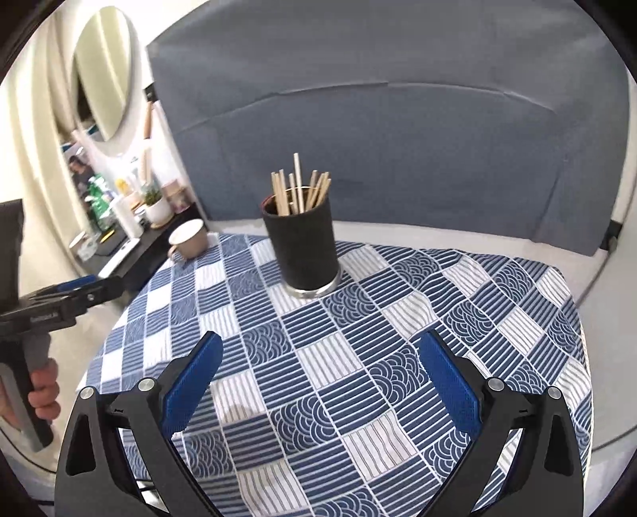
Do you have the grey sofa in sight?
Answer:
no
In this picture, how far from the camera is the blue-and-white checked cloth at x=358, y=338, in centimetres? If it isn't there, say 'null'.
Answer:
The depth is 35.4 centimeters.
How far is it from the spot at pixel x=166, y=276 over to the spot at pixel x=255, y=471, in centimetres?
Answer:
Estimated: 51.2 centimeters.
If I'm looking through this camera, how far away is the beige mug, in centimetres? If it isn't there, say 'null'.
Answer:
About 53.5 centimeters from the camera.
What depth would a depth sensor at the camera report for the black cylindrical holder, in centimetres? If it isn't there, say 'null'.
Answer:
Roughly 36.7 centimeters.
